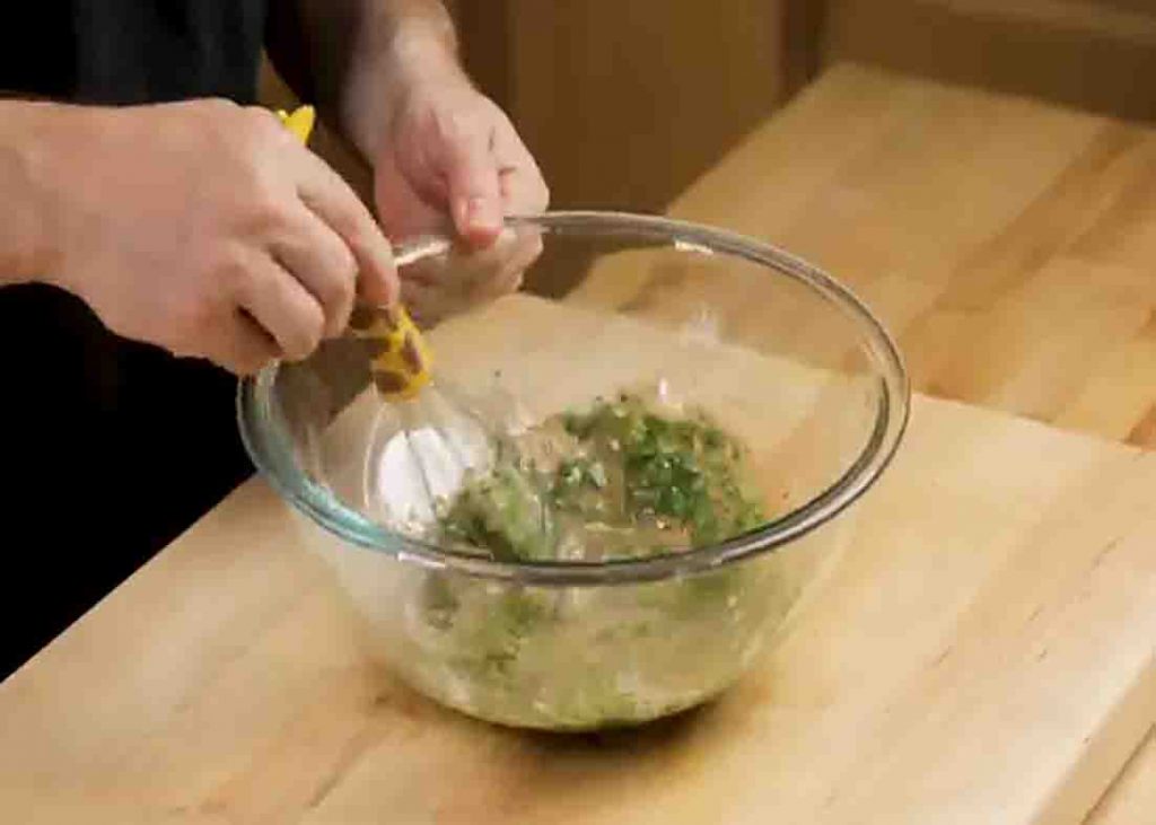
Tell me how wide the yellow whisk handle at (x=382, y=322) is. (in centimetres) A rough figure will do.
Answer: 2 centimetres.
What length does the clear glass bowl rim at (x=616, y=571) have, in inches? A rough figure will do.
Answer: 9 inches.
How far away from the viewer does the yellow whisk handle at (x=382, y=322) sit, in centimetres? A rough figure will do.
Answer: 134 centimetres.
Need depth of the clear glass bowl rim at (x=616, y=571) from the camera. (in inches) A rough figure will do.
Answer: 49 inches.
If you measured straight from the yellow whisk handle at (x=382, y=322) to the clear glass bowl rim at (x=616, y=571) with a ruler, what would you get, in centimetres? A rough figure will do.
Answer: 16 centimetres.
